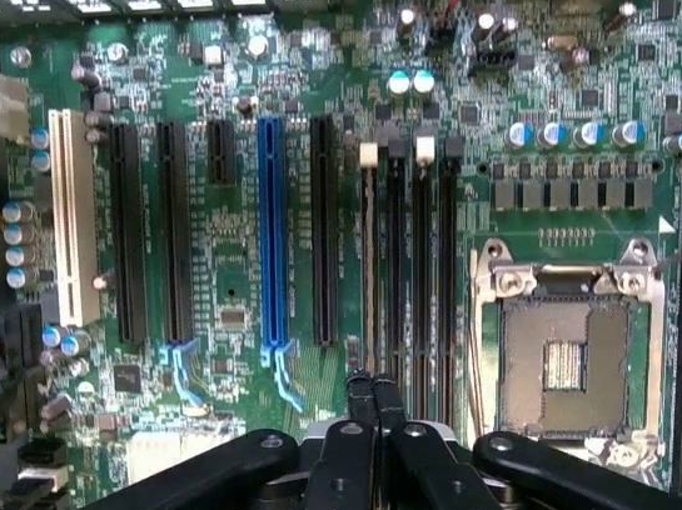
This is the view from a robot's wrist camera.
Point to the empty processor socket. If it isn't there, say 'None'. (566, 356)
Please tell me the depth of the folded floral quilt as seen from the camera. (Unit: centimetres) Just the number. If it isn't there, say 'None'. None
